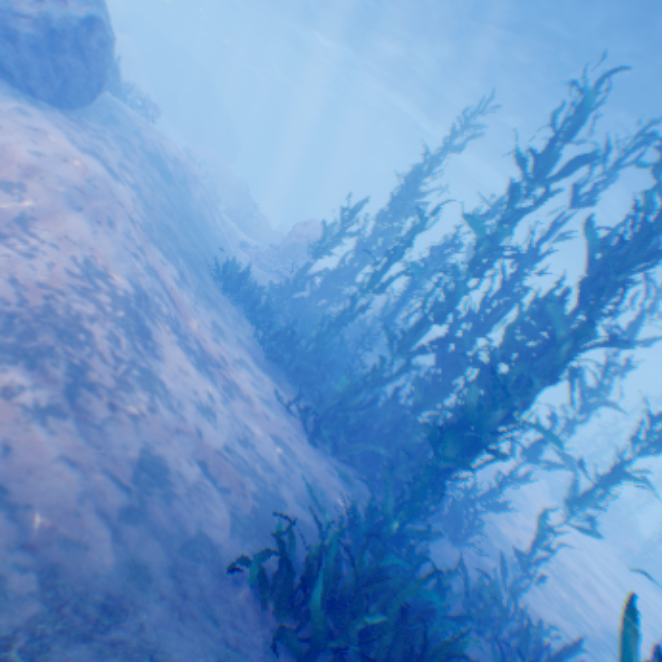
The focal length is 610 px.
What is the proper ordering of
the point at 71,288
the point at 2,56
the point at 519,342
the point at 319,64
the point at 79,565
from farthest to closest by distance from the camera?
the point at 319,64
the point at 2,56
the point at 519,342
the point at 71,288
the point at 79,565

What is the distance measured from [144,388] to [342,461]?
436 cm

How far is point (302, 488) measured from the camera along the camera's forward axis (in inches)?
326

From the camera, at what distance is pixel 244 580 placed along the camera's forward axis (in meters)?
5.68

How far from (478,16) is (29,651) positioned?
84.1ft

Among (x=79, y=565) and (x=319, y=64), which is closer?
(x=79, y=565)

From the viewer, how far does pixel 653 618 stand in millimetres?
20907

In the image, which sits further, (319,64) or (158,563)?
(319,64)

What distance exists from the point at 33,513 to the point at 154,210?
9023 mm

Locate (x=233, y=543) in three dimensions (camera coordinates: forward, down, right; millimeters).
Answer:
(6009, 1964, -968)

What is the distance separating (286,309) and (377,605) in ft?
37.1

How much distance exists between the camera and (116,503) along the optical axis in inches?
207

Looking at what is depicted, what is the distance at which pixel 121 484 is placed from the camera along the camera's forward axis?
17.9ft

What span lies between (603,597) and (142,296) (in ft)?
44.8

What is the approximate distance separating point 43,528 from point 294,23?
45278 mm

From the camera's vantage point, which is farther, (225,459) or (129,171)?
(129,171)

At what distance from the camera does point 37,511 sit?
4.68m

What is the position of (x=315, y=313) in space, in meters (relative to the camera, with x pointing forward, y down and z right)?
(16.29, -0.52, -0.50)

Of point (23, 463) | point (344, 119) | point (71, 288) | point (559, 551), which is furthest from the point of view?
point (344, 119)

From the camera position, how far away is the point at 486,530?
1408 cm

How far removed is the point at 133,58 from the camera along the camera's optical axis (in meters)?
34.9

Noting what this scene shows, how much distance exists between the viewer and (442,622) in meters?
6.91

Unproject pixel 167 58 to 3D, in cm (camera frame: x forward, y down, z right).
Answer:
(4556, -2193, -1305)
